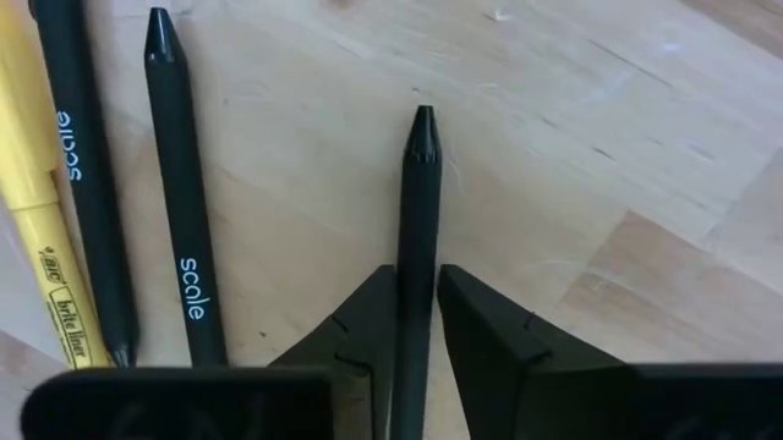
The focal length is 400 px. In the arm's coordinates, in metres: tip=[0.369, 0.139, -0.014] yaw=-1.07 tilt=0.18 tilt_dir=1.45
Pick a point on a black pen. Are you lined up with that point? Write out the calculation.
Black pen: pixel (417, 232)
Going straight down, the gripper lands at: (425, 287)
Error right in the picture ~ -0.002 m
Error up in the picture ~ 0.016 m
Picture right, in the arm's axes = (cos(yaw), sin(yaw)) = (cos(-1.07), sin(-1.07)) = (0.480, -0.877)
Picture up, in the arm's axes = (-sin(yaw), cos(yaw)) = (0.877, 0.480)
Move = error right * picture right + error up * picture up = -0.002 * (0.480, -0.877) + 0.016 * (0.877, 0.480) = (0.013, 0.009) m
New position = tip + move = (0.369, 0.139) + (0.013, 0.009) = (0.382, 0.148) m
Distance to move = sqrt(0.013**2 + 0.009**2) = 0.016 m
Lined up (within 0.02 m)? 0.016 < 0.02, so yes
